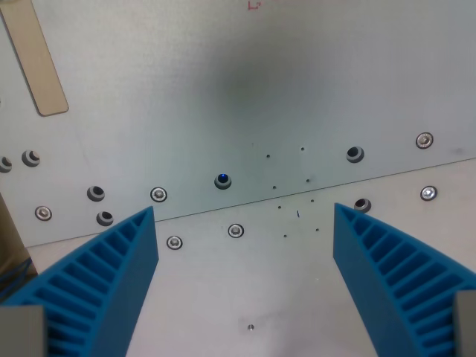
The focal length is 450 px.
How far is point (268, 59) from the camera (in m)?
0.427
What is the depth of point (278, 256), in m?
0.507
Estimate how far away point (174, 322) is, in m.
0.539
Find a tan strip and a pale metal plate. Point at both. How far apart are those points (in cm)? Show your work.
Tan strip: at (36, 56), depth ~ 42.3 cm
Pale metal plate: at (245, 89), depth ~ 43.7 cm
Difference in the image plane ~ 19.7 cm
Depth difference = 43.7 - 42.3 = 1.4 cm
Total distance = sqrt(difference in the image plane**2 + depth difference**2) = sqrt(19.7**2 + 1.4**2) = 19.7 cm
